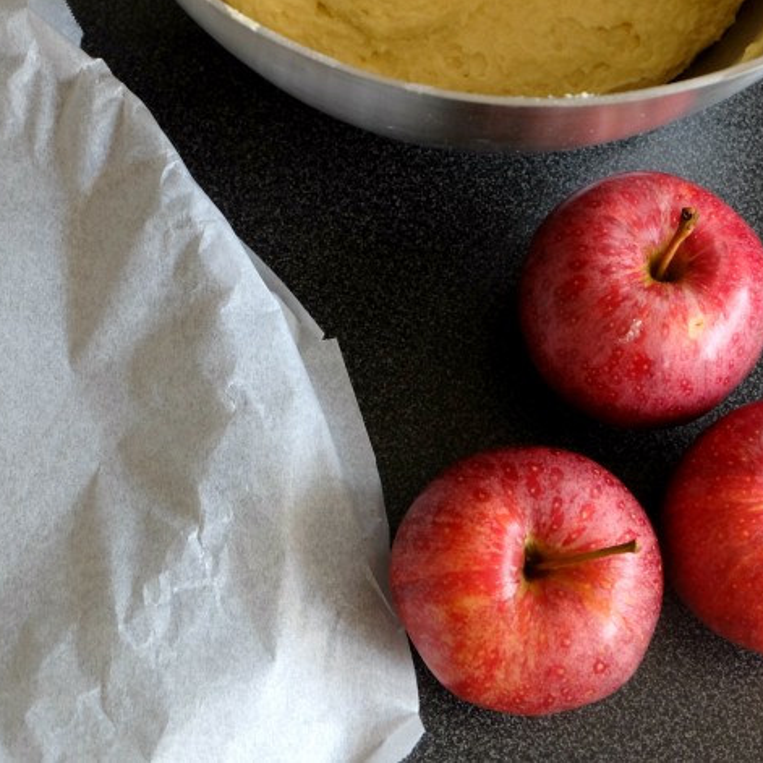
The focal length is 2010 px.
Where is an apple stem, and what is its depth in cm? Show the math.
Pixel: (569, 559)
Opposite edges: (524, 567), (639, 546)
Apparent span = √((639 − 524)² + (567 − 546)²) = 117 px
Actual span ≈ 3.0 cm
Depth = focal length × actual span / apparent span = 2010 × 3.0 / 117 = 51.5 cm
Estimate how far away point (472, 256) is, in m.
0.590
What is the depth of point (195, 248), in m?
0.550
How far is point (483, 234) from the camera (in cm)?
59.3
